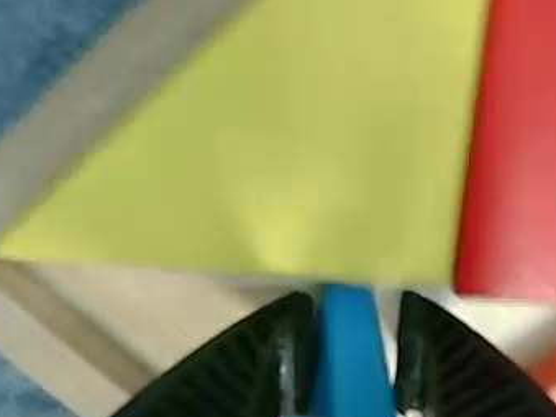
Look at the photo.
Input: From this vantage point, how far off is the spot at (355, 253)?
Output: Estimated at 11.1cm.
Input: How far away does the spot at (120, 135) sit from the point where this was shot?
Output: 10.9cm.
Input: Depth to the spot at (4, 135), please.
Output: 12.1cm from the camera.
